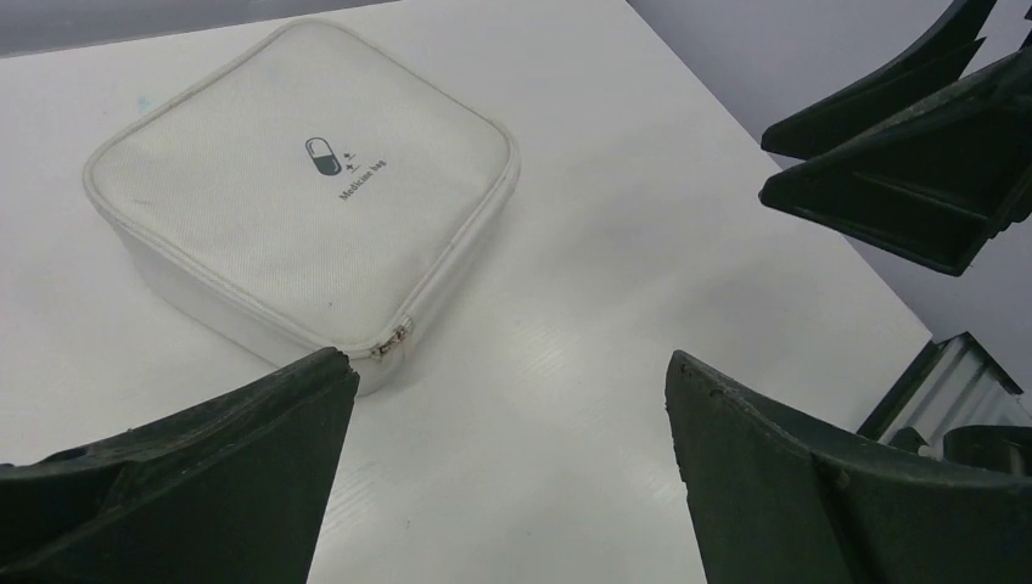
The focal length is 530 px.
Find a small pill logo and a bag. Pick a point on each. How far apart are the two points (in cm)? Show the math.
Small pill logo: pixel (320, 152), depth: about 39.3 cm
Bag: pixel (298, 195), depth: about 37.0 cm
Offset in the image plane: about 3.7 cm
Depth offset = 39.3 - 37.0 = 2.3 cm
Distance = sqrt(offset in the image plane^2 + depth offset^2) = sqrt(3.7^2 + 2.3^2) = 4.4 cm
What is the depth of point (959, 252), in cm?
19.9
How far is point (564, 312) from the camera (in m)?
0.500
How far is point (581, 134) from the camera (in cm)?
62.8
